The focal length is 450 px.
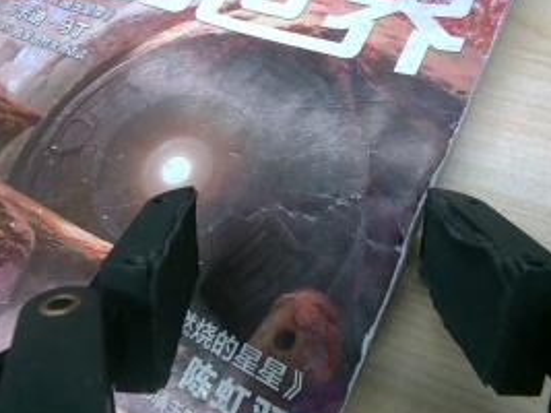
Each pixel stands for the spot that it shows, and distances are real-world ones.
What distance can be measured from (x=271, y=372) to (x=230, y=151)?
2.36 inches

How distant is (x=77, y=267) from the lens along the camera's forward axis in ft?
0.38

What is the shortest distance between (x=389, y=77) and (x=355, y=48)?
0.01 meters

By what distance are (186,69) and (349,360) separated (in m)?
0.10

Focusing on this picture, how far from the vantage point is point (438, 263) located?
8.6cm

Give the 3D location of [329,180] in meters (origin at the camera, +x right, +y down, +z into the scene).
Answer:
(0.014, -0.007, 0.118)

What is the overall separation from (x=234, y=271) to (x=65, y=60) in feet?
0.34

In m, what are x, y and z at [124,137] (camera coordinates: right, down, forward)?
(-0.046, -0.021, 0.136)

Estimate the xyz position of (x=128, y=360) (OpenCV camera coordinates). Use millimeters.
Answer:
(-23, 24, 72)

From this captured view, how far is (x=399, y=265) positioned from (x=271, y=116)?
0.190ft

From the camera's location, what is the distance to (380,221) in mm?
98

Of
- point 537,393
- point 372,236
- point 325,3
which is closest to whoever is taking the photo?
point 537,393

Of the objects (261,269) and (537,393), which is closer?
(537,393)

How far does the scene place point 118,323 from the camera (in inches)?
2.76

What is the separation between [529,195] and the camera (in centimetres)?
11.4

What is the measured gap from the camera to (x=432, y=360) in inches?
4.12

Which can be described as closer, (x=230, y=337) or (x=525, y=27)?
(x=230, y=337)

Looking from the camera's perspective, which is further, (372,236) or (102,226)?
(102,226)

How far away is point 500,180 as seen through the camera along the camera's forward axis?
0.12m

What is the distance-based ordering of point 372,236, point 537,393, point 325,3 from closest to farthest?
point 537,393 → point 372,236 → point 325,3

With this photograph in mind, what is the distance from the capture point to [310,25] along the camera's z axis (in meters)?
0.14

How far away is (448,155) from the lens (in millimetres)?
121
